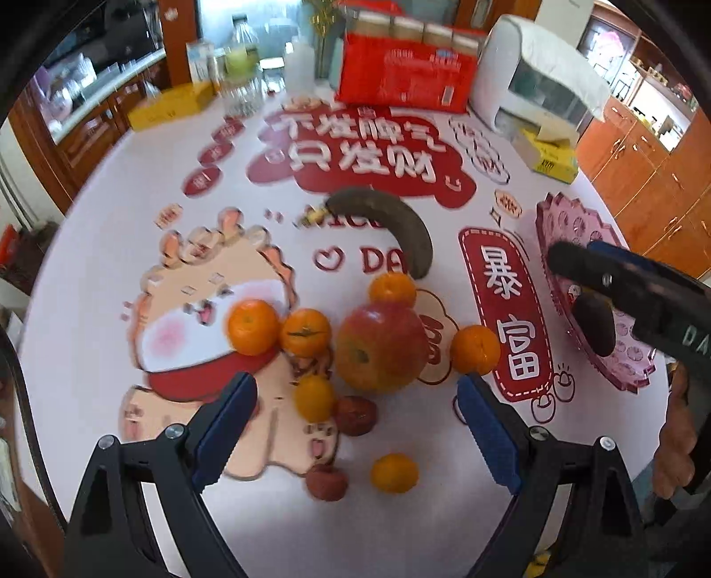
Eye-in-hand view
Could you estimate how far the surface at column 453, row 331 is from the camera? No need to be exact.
25 cm
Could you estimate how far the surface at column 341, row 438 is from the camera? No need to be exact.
20 cm
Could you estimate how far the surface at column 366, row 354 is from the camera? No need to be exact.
17 cm
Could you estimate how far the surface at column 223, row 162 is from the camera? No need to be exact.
32 cm
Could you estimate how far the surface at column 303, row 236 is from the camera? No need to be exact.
27 cm
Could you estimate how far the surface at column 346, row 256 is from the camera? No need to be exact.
27 cm
